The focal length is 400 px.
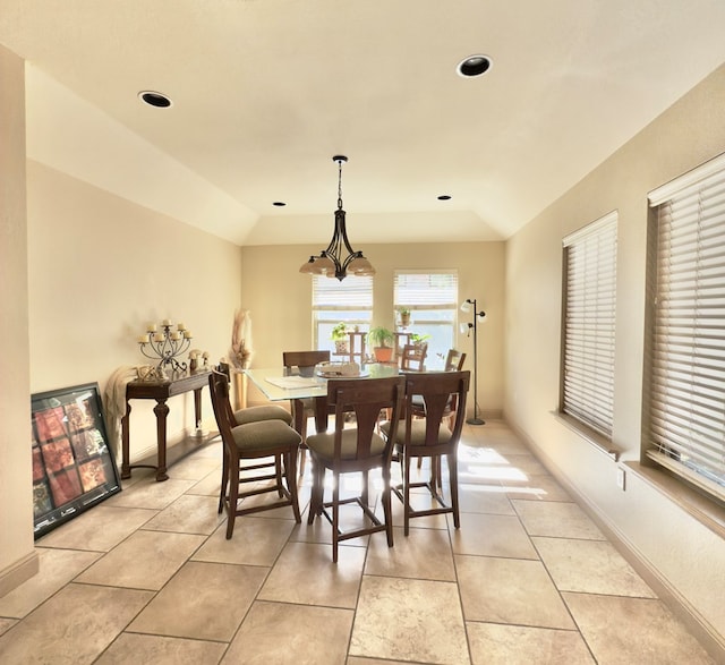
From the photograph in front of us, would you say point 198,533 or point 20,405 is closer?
point 20,405

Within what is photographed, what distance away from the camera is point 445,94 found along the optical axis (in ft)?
7.63

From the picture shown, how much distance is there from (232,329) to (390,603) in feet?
14.2

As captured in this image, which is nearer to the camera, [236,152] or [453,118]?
[453,118]

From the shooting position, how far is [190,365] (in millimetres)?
3986

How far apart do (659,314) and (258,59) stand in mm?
2461

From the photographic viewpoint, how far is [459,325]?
5500mm

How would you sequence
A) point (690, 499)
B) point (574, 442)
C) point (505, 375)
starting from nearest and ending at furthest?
point (690, 499)
point (574, 442)
point (505, 375)

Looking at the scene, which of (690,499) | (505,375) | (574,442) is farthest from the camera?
(505,375)

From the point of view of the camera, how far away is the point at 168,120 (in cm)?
266

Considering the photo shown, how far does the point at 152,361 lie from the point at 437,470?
2799 millimetres

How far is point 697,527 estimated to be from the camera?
1.75 meters

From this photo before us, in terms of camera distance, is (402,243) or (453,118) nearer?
(453,118)

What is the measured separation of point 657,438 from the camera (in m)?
2.17

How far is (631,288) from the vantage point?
233cm

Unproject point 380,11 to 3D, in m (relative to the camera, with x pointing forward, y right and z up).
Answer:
(1.68, 0.07, 1.34)

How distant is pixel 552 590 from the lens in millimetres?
2031

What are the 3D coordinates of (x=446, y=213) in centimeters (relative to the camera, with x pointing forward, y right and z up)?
(509, 107, 151)

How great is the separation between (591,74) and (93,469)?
3999 millimetres

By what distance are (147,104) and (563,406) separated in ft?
12.3

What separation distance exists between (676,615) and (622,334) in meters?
1.41

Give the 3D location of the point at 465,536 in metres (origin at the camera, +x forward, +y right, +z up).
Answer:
(2.53, 0.65, -1.29)

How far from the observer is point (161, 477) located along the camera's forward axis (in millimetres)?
3328
